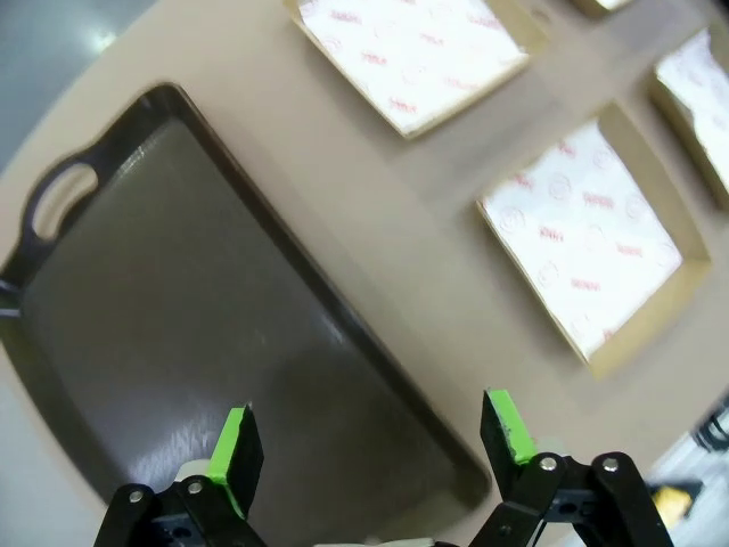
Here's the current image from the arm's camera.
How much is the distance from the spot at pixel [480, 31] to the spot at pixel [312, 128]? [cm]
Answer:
14
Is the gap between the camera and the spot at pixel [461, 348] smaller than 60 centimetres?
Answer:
yes
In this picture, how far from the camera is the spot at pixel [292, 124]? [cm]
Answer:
27
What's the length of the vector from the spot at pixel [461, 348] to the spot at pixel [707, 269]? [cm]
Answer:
20
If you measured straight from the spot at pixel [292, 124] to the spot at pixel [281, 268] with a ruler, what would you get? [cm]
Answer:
10
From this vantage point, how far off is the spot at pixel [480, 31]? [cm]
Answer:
26
